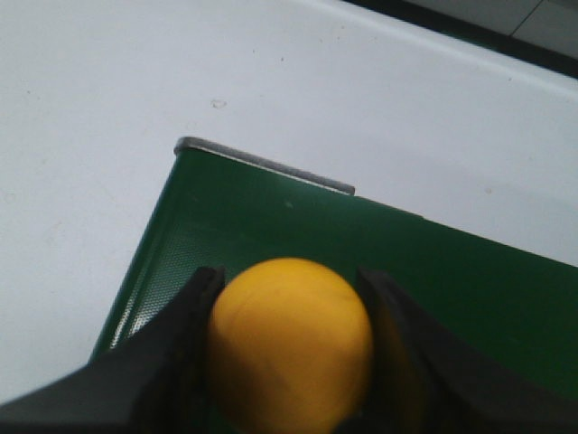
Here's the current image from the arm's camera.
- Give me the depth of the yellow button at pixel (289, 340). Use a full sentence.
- The range from the camera to the yellow button at pixel (289, 340) is 9.6 centimetres.
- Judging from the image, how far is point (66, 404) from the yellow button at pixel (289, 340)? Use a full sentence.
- The estimated distance from the yellow button at pixel (289, 340) to point (66, 404) is 4.7 centimetres.
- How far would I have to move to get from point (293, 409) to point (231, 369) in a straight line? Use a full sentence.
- Point (293, 409) and point (231, 369) are 1.6 centimetres apart.
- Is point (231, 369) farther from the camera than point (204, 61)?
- No
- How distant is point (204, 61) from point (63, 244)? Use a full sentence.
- Point (63, 244) and point (204, 61) are 14.2 centimetres apart.
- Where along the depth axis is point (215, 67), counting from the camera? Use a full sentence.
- Point (215, 67) has a depth from the camera of 29.2 centimetres.
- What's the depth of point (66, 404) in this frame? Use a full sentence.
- Point (66, 404) lies at roughly 6.0 centimetres from the camera.
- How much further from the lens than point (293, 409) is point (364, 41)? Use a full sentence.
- From the viewpoint, point (364, 41) is farther than point (293, 409) by approximately 22.5 centimetres.
